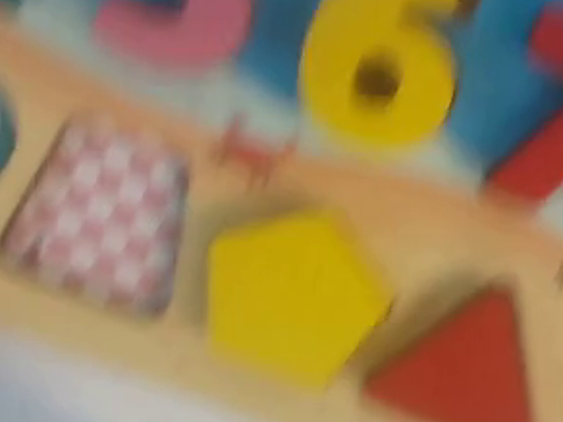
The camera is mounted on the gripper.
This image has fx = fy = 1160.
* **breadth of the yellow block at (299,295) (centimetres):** 3
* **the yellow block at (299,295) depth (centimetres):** 23
